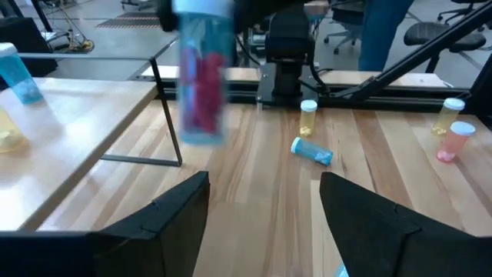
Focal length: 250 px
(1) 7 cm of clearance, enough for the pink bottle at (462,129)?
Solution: Yes.
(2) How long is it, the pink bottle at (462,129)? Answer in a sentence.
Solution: A ruler laid along the pink bottle at (462,129) would read about 6.6 cm.
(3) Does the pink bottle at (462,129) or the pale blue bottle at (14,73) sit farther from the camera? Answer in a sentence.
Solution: Comparing how far the pink bottle at (462,129) and the pale blue bottle at (14,73) are from the camera, the farther is the pink bottle.
